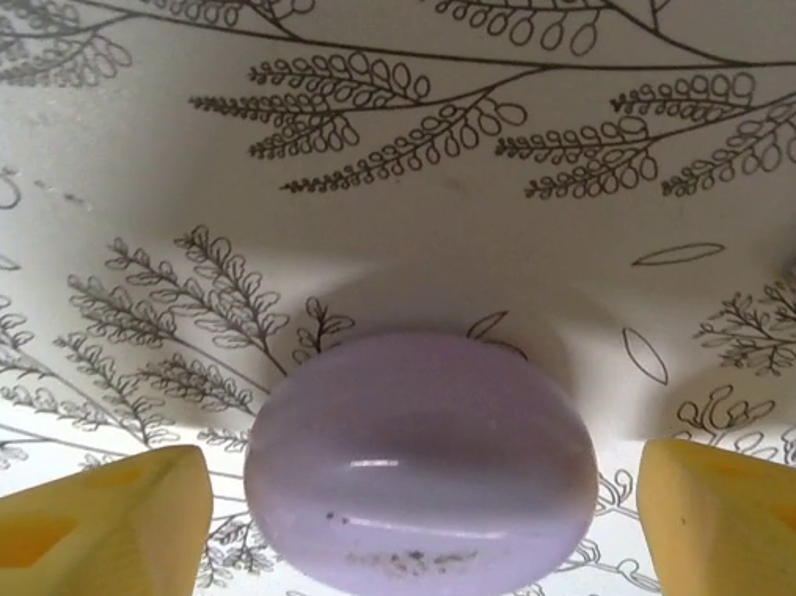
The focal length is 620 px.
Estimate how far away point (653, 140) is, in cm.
6.8
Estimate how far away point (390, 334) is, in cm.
8.4
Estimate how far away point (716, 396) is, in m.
0.09
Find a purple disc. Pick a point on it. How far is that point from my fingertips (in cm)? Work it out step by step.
Where the fingertips would meet: at (425, 469), depth ≈ 9.3 cm
Purple disc: at (421, 471), depth ≈ 7.2 cm
Forward = object depth - fingertip depth = 7.2 - 9.3 = -2.1 cm
Right of the fingertips ≈ -0.1 cm
Down from the fingertips ≈ -0.8 cm
Straight-line distance = √(forward² + right² + down²) = √((-2.1)² + (-0.1)² + (-0.8)²) = 2.2 cm
